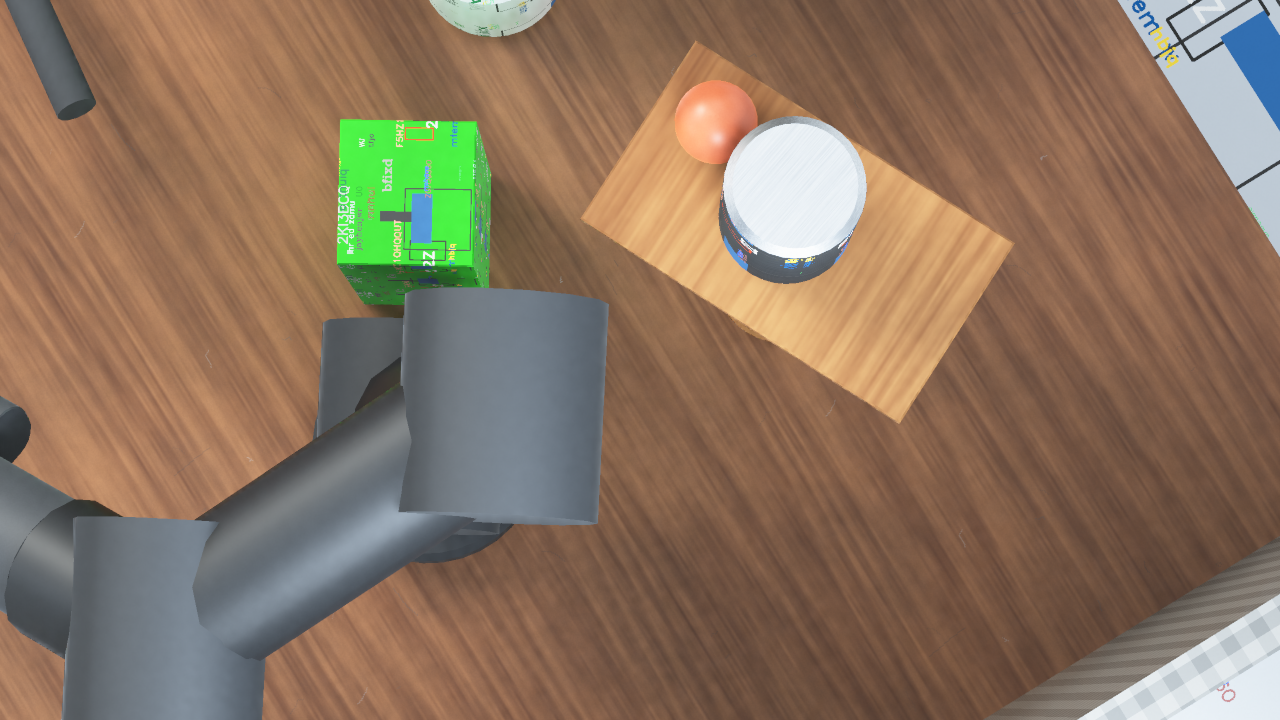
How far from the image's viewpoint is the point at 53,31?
2.136m

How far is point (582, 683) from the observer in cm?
217.2

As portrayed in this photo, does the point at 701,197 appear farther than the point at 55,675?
No

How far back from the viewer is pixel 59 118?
2134 millimetres

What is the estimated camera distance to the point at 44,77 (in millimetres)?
2132

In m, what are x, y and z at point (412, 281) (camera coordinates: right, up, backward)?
(-0.116, 0.040, -2.067)

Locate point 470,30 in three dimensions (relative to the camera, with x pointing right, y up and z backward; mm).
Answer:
(-91, 178, -2185)

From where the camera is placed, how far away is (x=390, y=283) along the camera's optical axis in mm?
2078

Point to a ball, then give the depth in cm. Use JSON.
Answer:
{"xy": [714, 120], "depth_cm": 194.8}

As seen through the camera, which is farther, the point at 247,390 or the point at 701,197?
the point at 247,390

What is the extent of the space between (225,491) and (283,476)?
34.4 cm

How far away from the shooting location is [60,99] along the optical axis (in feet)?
6.972

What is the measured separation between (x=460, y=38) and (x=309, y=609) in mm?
461

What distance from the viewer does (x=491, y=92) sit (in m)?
2.200

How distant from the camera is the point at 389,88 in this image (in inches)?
86.61

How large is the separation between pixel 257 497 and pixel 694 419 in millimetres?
397

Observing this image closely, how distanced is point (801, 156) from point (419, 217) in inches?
8.88
